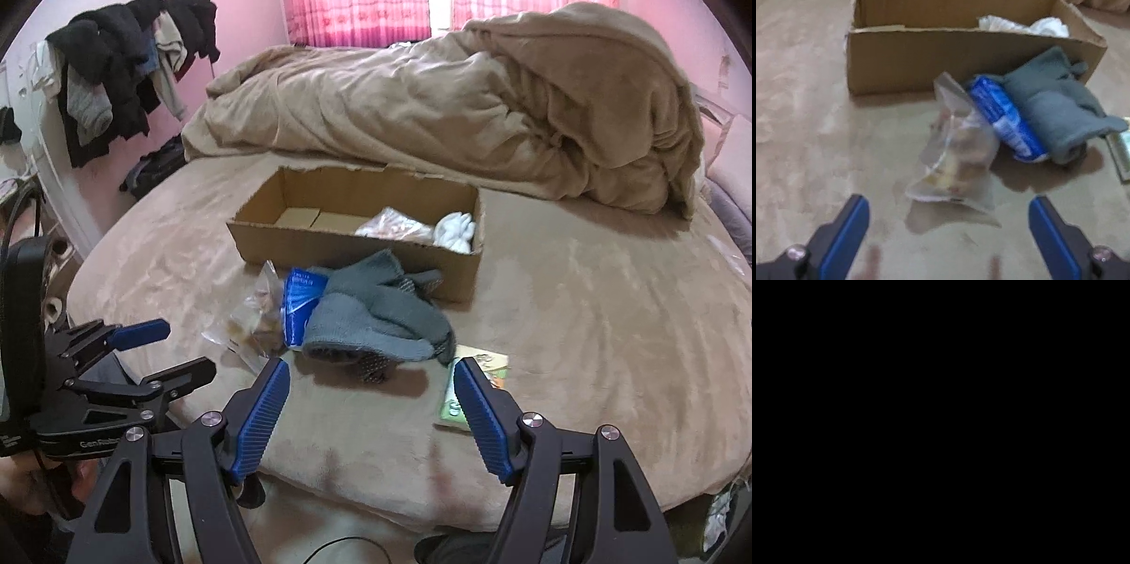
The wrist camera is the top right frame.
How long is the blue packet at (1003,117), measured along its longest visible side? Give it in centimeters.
Best guess, 7.4 centimeters.
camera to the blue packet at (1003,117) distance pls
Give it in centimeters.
17.9 centimeters from the camera.
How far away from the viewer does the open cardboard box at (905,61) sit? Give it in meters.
Depth: 0.204 meters.
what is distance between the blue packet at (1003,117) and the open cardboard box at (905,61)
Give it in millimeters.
It's about 88 millimeters.
